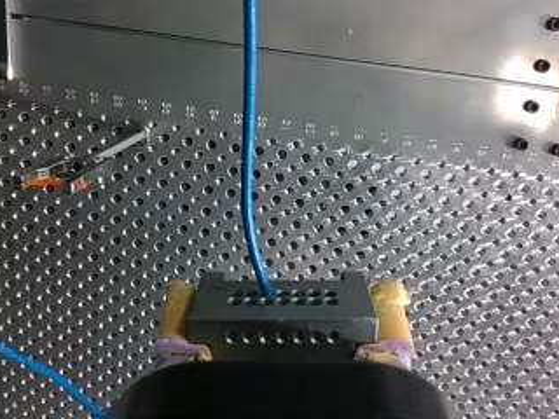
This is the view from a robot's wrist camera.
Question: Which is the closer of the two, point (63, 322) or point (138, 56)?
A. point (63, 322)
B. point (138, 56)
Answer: B

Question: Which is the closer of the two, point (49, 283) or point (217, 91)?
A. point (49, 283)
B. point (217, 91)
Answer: B

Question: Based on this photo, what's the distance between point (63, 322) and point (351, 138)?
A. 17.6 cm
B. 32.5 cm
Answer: B

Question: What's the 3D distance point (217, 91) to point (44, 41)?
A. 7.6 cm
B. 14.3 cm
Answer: B

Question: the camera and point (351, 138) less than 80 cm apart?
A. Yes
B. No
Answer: A

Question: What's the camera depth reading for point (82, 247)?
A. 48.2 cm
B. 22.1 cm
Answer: A

